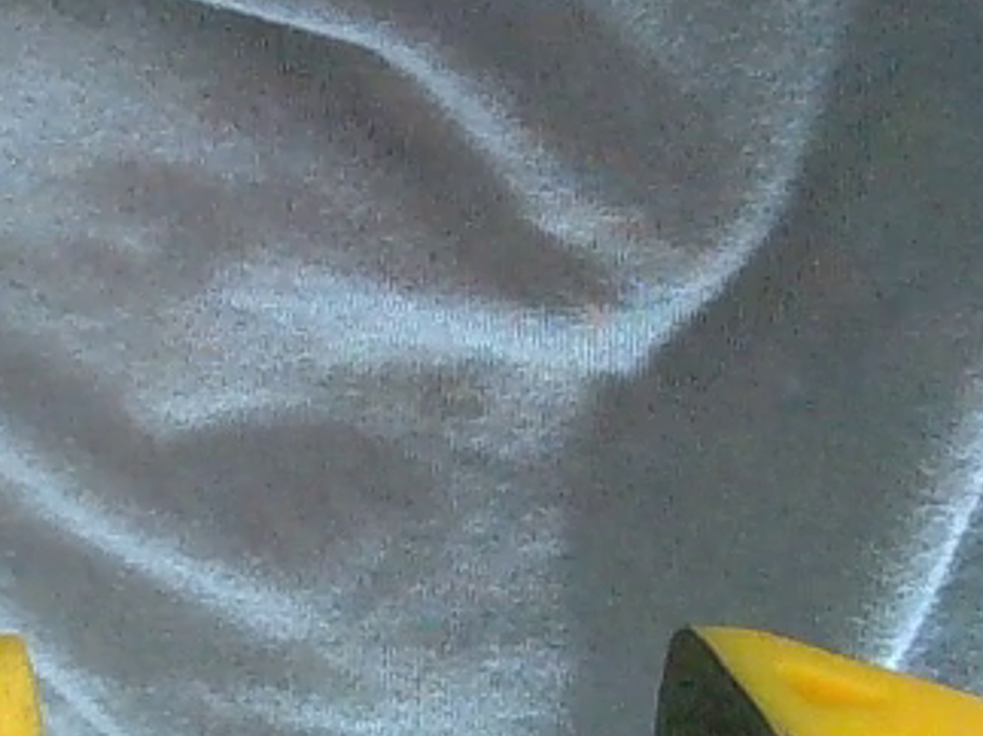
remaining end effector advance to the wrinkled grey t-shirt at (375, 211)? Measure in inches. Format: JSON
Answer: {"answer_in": 3.0}
